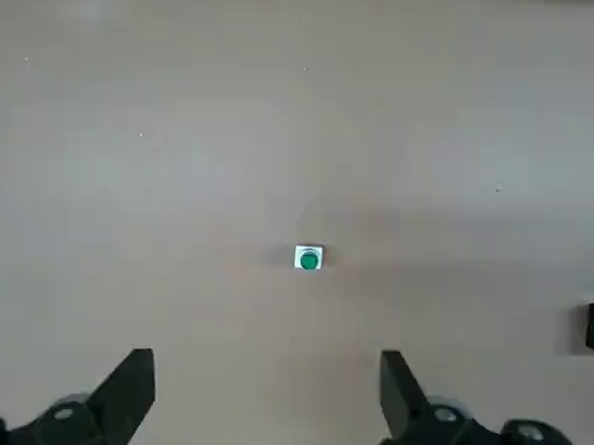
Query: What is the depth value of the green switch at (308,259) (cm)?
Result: Maybe 51.3 cm.
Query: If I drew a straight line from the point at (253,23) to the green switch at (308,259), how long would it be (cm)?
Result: ~34.7 cm
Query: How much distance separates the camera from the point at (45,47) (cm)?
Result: 55.7 cm from the camera.
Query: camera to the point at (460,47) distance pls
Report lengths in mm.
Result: Looks like 561 mm.
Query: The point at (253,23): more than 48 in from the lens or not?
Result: no
